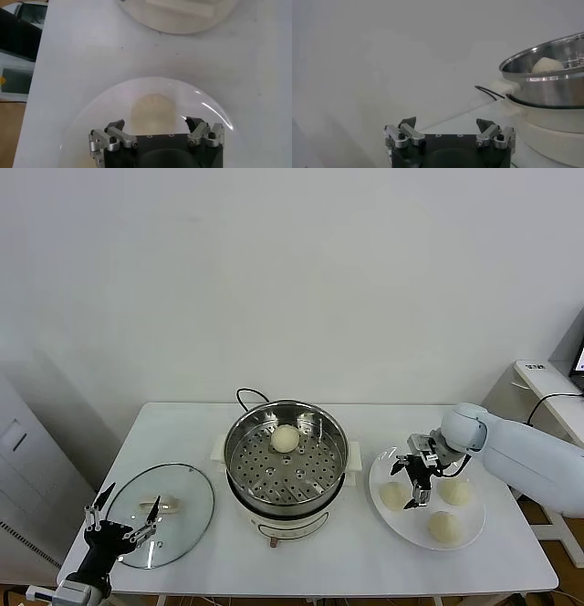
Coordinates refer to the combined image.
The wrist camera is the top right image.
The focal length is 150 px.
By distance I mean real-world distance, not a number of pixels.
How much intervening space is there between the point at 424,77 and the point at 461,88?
0.18 meters

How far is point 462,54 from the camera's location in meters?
0.65

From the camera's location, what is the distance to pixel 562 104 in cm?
26.7

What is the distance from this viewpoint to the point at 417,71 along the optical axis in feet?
2.09

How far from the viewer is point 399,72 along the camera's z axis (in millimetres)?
627

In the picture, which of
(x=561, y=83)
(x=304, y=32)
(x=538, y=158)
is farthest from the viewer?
(x=304, y=32)

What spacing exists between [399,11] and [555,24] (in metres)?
0.70

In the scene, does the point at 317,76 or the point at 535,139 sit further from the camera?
the point at 317,76

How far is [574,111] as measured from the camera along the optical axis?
0.847ft

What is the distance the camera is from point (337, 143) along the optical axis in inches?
25.82

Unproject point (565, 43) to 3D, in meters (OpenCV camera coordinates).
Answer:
(0.366, -0.119, 0.428)

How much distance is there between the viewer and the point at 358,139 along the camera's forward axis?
2.182 ft

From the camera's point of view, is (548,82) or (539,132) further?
(539,132)

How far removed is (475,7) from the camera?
0.62 metres

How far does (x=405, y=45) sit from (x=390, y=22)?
0.10 metres

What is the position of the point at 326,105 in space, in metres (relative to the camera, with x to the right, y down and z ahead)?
(-0.467, 0.087, 0.615)

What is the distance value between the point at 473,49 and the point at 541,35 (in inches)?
13.23
